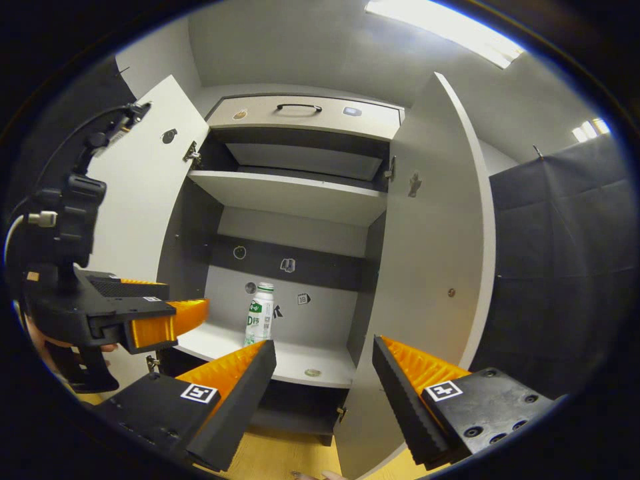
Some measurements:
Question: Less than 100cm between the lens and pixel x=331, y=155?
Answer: yep

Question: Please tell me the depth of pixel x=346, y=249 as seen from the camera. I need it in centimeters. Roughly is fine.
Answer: 64cm

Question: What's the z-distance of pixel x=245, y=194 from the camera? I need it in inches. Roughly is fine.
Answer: 21in

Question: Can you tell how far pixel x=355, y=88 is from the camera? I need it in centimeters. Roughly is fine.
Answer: 158cm

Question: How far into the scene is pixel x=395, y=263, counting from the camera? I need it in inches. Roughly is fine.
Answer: 12in

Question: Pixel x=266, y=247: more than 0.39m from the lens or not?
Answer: yep

